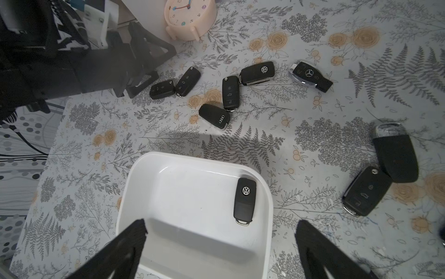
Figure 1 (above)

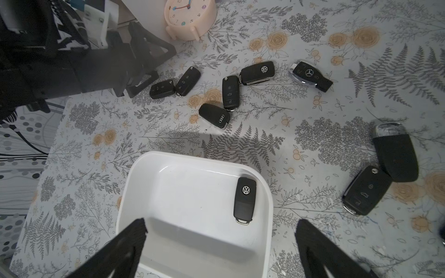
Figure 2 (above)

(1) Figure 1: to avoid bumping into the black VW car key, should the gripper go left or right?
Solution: left
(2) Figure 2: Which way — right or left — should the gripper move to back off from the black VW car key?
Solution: left
